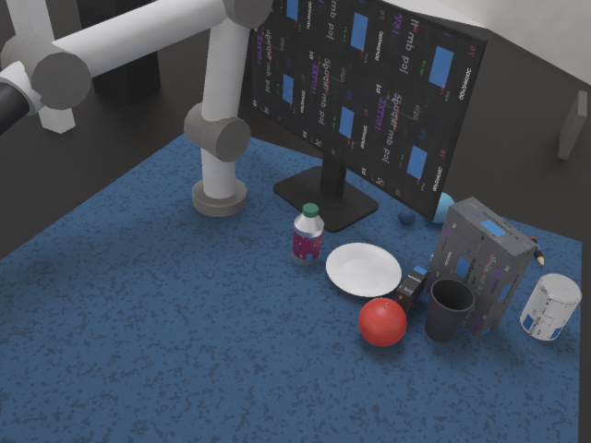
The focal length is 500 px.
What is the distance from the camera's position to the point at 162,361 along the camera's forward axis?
825mm

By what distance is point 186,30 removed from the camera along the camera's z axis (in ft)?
2.858

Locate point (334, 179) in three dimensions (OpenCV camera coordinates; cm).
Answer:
(9.2, -9.7, 115.0)

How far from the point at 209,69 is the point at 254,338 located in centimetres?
50.6

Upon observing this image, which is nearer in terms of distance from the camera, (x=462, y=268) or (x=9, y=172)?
(x=462, y=268)

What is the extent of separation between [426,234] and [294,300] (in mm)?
365

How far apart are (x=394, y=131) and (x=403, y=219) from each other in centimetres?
24.6

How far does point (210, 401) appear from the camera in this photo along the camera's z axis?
773mm

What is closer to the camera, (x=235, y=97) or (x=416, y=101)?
(x=416, y=101)

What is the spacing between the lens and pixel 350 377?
0.816m

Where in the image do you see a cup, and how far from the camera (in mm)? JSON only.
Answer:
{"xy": [443, 317], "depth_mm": 831}

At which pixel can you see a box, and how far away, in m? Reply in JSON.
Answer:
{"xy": [481, 260], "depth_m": 0.823}

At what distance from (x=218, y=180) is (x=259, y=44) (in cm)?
33.6

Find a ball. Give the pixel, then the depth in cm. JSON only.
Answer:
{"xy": [406, 216], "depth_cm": 110.8}

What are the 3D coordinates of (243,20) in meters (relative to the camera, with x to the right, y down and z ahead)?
(-0.091, -0.354, 0.888)

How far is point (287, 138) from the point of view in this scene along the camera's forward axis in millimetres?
2930

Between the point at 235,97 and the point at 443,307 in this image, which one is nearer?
the point at 443,307

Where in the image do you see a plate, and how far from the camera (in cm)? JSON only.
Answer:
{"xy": [363, 269], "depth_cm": 100.8}

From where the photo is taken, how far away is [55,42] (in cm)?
81.4

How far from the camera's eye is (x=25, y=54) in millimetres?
786

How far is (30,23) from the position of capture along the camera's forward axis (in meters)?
2.433
